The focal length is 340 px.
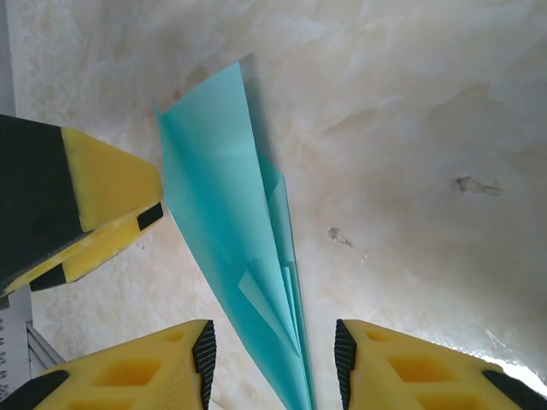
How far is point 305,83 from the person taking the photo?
14.6 cm

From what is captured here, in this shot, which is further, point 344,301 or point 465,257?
point 344,301

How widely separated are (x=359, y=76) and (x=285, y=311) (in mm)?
107

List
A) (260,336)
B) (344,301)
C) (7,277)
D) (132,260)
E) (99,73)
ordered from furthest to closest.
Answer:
(99,73) → (132,260) → (260,336) → (344,301) → (7,277)

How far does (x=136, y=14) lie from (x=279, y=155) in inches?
7.10

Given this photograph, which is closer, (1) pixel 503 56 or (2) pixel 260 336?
(1) pixel 503 56

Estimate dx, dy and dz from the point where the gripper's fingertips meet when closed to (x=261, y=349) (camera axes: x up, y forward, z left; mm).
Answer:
(-37, 78, 7)

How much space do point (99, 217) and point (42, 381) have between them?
0.06 metres

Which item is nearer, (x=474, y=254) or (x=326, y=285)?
(x=474, y=254)

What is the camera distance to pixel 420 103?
4.50 inches

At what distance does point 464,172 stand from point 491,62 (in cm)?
3.3

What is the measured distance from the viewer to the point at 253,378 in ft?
0.61

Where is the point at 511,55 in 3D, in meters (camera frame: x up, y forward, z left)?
(0.044, 0.096, -0.069)

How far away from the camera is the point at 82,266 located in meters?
0.18

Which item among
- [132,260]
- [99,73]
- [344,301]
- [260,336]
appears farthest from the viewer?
[99,73]

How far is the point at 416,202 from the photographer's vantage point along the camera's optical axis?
11.8cm

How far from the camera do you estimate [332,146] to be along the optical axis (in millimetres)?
140

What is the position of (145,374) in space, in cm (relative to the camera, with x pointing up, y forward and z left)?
(-3.5, 7.0, 2.7)

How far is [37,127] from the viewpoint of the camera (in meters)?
0.10

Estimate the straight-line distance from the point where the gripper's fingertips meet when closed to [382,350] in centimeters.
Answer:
3.2

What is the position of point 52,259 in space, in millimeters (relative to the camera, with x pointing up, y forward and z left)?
(-16, 107, 71)

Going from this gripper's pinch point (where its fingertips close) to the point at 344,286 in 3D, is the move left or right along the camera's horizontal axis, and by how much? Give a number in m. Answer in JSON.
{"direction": "right", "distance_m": 0.029}

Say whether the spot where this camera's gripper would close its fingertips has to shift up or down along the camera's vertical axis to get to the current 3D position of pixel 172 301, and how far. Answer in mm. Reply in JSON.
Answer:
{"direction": "down", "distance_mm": 31}

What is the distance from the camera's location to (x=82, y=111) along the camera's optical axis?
338mm

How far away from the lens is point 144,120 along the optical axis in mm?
249

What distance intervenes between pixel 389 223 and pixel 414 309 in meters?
0.03

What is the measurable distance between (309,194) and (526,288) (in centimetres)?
8.3
